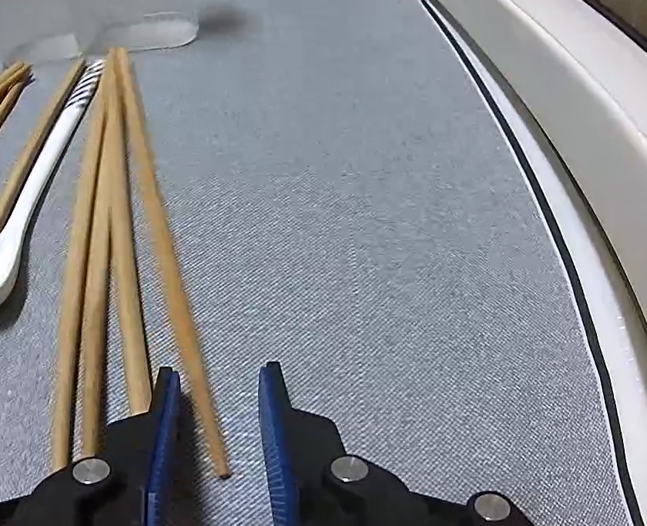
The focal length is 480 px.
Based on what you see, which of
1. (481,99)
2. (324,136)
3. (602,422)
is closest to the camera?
(602,422)

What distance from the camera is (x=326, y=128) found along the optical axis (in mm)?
211

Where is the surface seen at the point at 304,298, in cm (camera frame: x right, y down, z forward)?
(-0.6, 1.1, 15.1)

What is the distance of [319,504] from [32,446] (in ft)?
0.289

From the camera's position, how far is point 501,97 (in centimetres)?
23.7

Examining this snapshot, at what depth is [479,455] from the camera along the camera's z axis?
12.2 cm

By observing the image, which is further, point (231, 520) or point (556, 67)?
point (556, 67)

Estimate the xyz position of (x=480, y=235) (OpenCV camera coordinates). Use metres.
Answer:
(0.061, -0.010, 0.176)

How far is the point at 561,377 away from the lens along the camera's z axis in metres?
0.139

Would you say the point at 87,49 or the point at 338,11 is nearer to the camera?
the point at 87,49

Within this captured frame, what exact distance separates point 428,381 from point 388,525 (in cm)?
7.2

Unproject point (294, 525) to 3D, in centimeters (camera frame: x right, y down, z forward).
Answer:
(-0.3, 4.3, 6.9)

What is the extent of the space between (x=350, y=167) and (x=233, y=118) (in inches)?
2.47

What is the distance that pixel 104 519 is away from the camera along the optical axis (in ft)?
0.204

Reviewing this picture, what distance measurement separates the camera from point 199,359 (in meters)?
0.132

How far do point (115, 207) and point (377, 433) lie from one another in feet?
0.403

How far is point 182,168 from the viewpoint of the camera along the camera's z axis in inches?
7.36

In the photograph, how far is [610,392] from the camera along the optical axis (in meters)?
0.136

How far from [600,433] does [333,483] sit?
0.340 ft

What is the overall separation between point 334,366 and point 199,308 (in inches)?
1.81

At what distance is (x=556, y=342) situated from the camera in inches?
5.82

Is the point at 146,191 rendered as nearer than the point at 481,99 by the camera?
Yes

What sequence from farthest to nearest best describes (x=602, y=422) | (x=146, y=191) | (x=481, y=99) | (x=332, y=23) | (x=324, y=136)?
(x=332, y=23)
(x=481, y=99)
(x=324, y=136)
(x=146, y=191)
(x=602, y=422)
